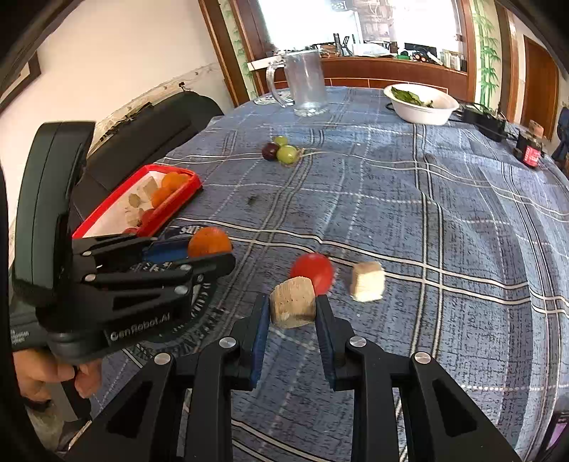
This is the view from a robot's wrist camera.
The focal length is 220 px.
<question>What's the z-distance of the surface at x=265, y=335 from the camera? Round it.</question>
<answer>10 centimeters.</answer>
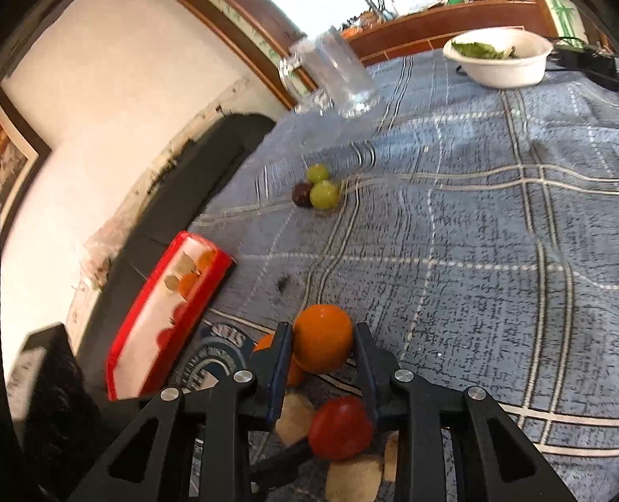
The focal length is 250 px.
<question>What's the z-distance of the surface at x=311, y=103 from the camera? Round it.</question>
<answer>51 centimeters.</answer>
